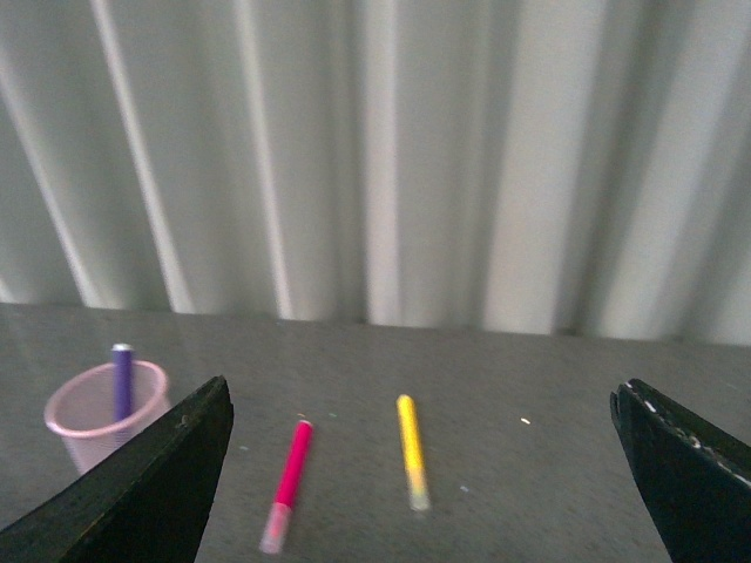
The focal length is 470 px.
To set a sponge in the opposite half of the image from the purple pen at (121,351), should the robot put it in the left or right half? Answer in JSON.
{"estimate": "right"}
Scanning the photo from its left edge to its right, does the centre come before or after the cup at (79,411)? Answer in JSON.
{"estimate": "after"}
